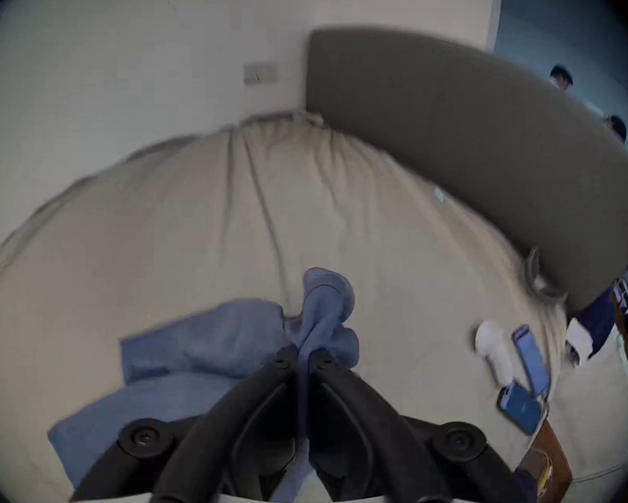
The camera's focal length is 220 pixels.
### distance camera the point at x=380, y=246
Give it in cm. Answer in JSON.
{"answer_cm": 45.0}

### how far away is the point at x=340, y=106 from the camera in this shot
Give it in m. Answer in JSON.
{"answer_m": 0.849}

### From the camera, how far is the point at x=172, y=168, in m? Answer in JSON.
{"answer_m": 0.612}

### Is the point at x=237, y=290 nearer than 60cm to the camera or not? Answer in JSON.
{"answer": true}

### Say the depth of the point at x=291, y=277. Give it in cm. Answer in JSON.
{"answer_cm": 38.0}

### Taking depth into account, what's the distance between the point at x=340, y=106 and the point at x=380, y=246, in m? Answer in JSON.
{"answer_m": 0.751}

